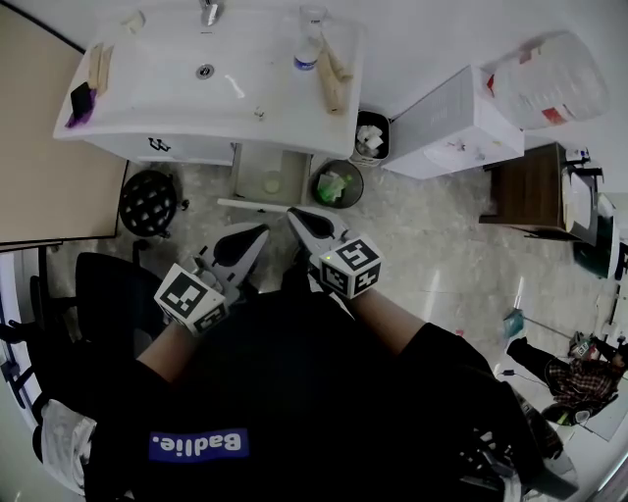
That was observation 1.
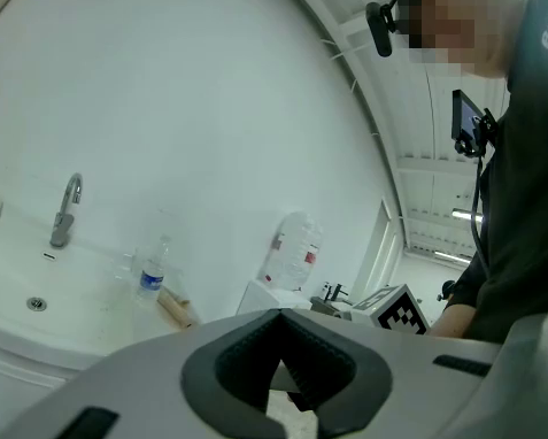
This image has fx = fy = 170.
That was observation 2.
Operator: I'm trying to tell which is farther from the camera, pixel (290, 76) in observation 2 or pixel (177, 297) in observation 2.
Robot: Pixel (290, 76) in observation 2
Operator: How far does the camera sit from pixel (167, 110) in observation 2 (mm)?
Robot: 575mm
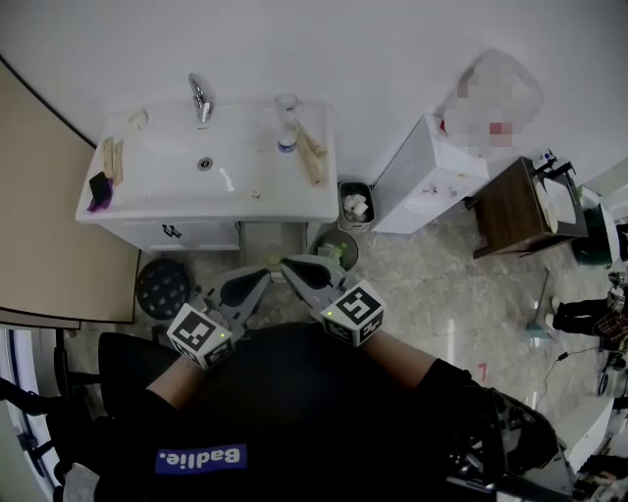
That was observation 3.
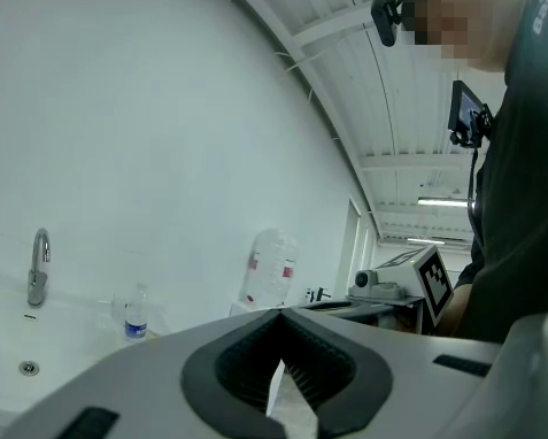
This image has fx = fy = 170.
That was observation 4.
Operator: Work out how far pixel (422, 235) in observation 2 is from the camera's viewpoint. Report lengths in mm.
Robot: 3672mm
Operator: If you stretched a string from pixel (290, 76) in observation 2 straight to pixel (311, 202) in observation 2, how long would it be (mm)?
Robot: 872mm
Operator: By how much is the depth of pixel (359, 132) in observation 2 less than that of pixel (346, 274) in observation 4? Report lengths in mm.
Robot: 1483mm
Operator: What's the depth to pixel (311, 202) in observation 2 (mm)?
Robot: 1254mm
